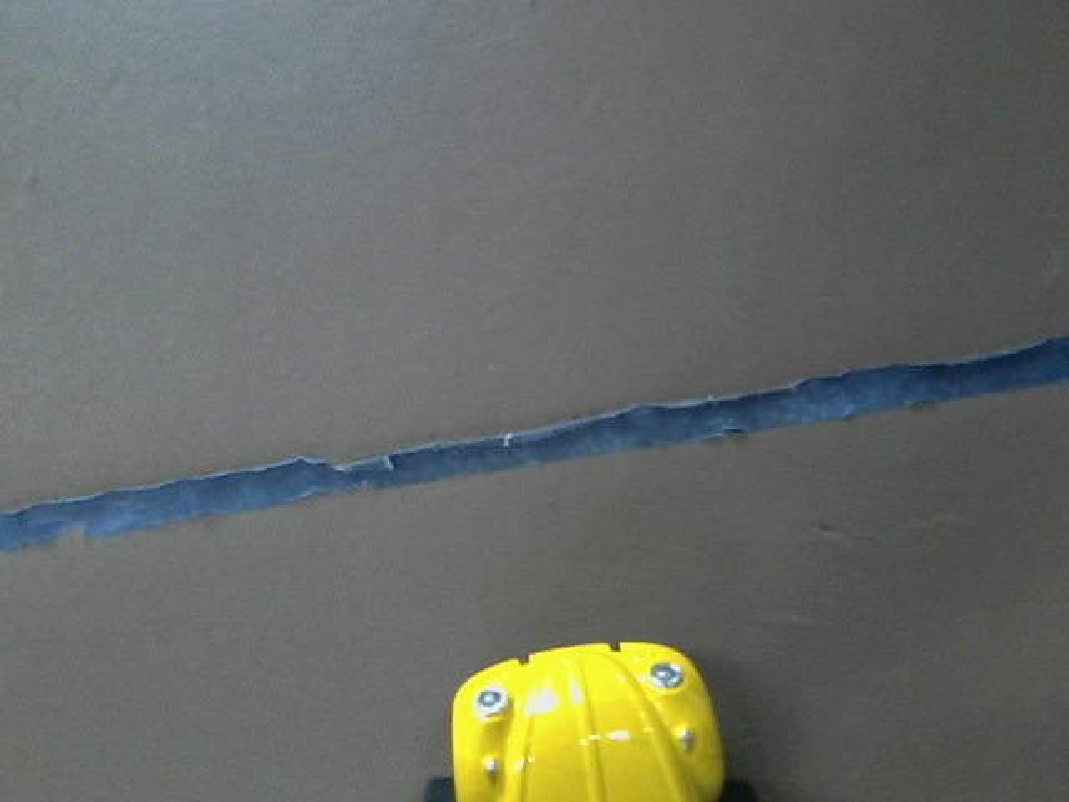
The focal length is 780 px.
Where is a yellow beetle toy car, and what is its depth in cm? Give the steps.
Location: (592, 722)
Endpoints: (453, 721), (715, 721)
Size in the image = 715 - 453 = 262 px
Real size ≈ 4.5 cm
Distance from the camera = focal length · real size / size in the image = 780 · 4.5 / 262 = 13.4 cm
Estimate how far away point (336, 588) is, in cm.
16.4
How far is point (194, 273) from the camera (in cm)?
17.5
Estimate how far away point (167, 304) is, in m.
0.174
